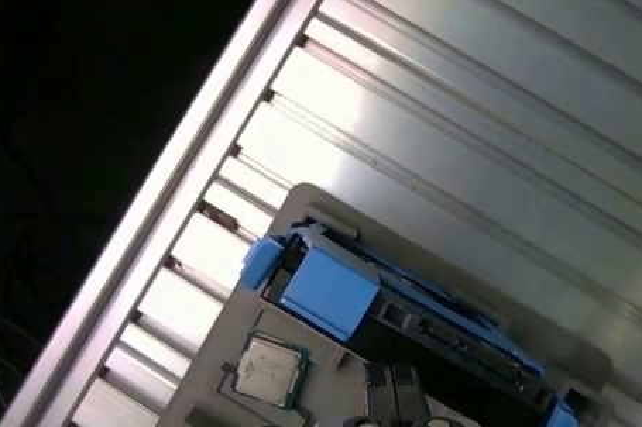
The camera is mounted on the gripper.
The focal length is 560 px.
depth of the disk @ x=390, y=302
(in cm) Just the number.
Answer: 18.4
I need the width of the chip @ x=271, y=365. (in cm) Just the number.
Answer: 3.5
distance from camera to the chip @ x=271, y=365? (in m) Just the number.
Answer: 0.317
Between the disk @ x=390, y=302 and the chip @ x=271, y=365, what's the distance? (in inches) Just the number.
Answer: 6.3
